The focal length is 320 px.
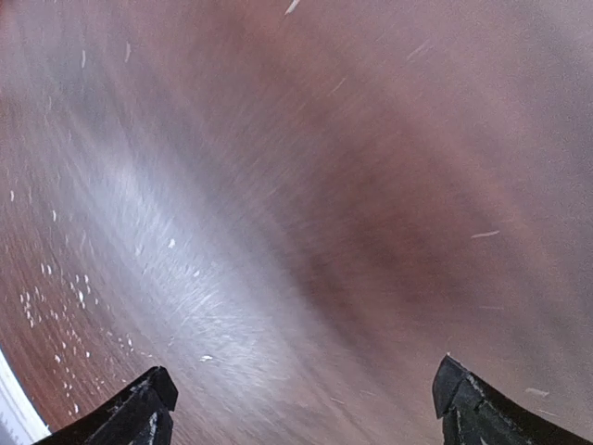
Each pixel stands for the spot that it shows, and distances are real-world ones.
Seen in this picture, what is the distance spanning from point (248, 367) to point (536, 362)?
0.16 metres

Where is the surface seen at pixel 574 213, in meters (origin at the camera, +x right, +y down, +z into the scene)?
(0.149, -0.004, 0.127)

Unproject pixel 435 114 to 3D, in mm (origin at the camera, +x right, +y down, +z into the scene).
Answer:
(66, -52, 139)

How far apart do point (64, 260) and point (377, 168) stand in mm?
213

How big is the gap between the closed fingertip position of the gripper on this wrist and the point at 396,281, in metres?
0.07

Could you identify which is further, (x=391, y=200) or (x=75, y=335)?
(x=75, y=335)

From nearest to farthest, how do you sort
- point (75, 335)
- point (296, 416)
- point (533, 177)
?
point (533, 177)
point (296, 416)
point (75, 335)

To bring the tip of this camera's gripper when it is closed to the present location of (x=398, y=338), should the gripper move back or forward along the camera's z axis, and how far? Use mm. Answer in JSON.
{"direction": "forward", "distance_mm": 52}

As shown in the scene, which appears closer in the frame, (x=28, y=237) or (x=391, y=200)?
(x=391, y=200)

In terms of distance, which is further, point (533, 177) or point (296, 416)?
point (296, 416)

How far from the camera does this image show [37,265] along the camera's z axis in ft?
0.60

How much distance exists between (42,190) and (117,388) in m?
0.16

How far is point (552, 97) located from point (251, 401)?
9.54 inches

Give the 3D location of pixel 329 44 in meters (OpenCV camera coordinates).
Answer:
(0.015, -0.092, 0.146)

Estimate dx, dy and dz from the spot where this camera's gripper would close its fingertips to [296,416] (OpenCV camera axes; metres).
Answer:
(-0.004, 0.056, 0.061)

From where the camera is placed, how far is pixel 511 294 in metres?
0.13

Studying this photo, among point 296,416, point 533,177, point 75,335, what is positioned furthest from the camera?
point 75,335

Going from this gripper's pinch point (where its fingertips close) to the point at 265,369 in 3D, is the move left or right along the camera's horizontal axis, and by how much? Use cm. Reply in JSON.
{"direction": "left", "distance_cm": 2.1}

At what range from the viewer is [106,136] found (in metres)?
0.17

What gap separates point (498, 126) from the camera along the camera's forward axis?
0.13m

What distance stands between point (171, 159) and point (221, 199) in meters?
0.04

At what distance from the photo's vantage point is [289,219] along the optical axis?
0.497 feet

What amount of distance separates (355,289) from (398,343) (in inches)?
1.44

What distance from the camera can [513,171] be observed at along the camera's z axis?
13.3 centimetres

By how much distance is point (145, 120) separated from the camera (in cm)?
16.4

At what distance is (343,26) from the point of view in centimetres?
14.5

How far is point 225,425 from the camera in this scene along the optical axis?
161 mm
